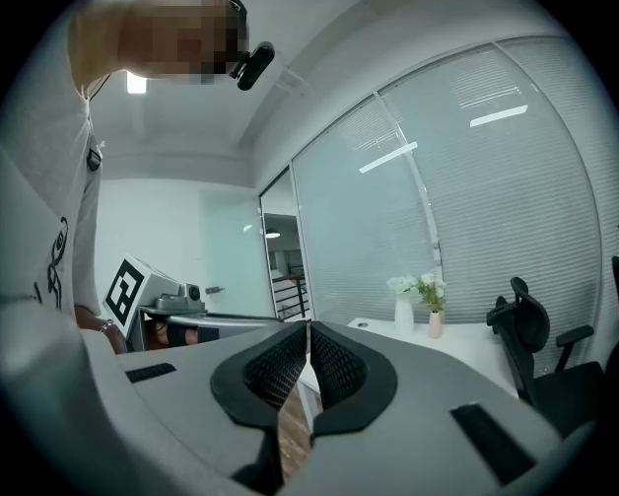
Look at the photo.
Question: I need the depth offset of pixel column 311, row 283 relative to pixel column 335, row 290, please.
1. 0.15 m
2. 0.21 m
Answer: 2

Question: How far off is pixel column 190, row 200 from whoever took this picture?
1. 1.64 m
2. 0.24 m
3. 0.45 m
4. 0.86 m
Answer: 1

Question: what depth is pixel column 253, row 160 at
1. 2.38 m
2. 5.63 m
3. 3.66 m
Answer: 1

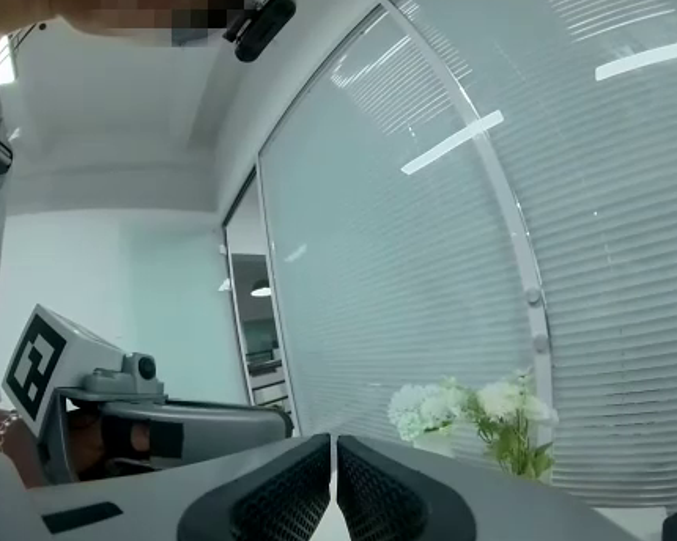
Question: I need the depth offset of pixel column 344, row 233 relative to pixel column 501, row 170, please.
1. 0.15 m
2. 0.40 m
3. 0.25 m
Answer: 2

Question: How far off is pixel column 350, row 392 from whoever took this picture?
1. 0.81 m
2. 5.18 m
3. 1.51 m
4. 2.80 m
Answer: 1

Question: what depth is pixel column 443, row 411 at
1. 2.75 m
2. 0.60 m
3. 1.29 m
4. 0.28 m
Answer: 4

